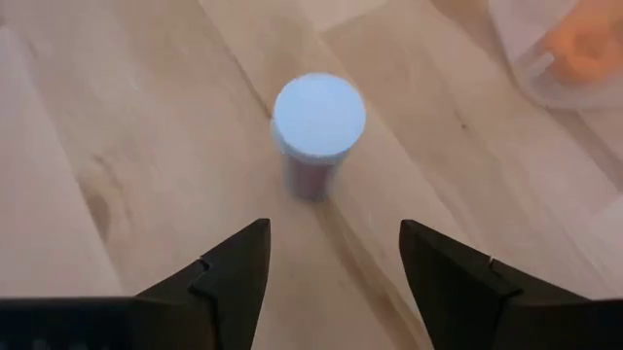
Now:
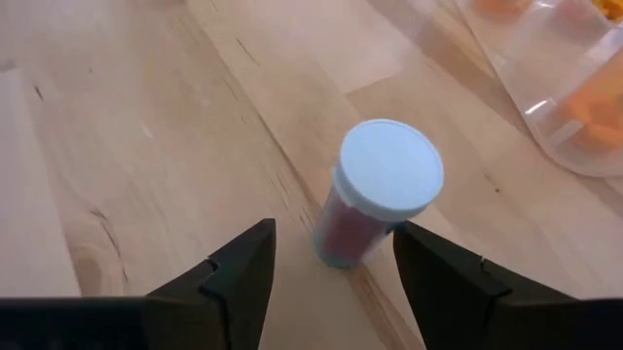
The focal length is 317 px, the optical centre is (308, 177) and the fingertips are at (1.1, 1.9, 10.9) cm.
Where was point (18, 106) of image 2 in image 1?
[19, 65]
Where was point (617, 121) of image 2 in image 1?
[602, 50]
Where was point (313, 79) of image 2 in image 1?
[289, 18]
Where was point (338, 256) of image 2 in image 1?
[302, 191]
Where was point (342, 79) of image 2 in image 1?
[318, 17]
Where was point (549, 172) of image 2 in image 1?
[520, 106]
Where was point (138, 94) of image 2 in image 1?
[123, 47]
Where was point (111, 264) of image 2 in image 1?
[116, 202]
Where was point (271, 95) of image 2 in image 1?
[247, 39]
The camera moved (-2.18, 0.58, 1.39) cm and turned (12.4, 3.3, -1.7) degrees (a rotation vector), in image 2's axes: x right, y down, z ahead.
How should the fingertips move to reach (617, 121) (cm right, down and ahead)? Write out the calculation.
In image 1: (602, 50)
Lens distortion: small
With the camera's turn undone = (602, 50) rotated by (-12.4, -3.3, 1.7) degrees = (557, 136)
Parallax in x = 557 - 617 = -60 px
Pixels from centre = 557 - 308 = 249 px
Depth = (focal length · move right - pixels from centre · move ahead) / parallax = (317 · (-2.18) - 249 · 1.39) / (-60) = (-691.06 - 346.11) / (-60) = -1037.17 / (-60) = 17.3 cm
Right of the camera = (x - centre x) · depth / focal length = (617 - 308) · 17.3 / 317 = 16.9 cm
Down from the camera = (y - centre y) · depth / focal length = (121 - 177) · 17.3 / 317 = -3.1 cm
From the fingertips = (right, down, depth) - fingertips = (16.9, -3.1, 17.3) - (1.1, 1.9, 10.9) = (15.8, -5.0, 6.4) cm
Between the fingers? no
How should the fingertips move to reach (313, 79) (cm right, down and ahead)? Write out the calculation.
In image 1: (289, 18)
Lens distortion: small
With the camera's turn undone = (289, 18) rotated by (-12.4, -3.3, 1.7) degrees = (276, 95)
Parallax in x = 276 - 313 = -37 px
Pixels from centre = 276 - 308 = -32 px
Depth = (focal length · move right - pixels from centre · move ahead) / parallax = (317 · (-2.18) - (-32) · 1.39) / (-37) = (-691.06 - (-44.48)) / (-37) = -646.58 / (-37) = 17.5 cm
Right of the camera = (x - centre x) · depth / focal length = (313 - 308) · 17.5 / 317 = 0.3 cm
Down from the camera = (y - centre y) · depth / focal length = (79 - 177) · 17.5 / 317 = -5.4 cm
From the fingertips = (right, down, depth) - fingertips = (0.3, -5.4, 17.5) - (1.1, 1.9, 10.9) = (-0.8, -7.3, 6.6) cm
Between the fingers? no
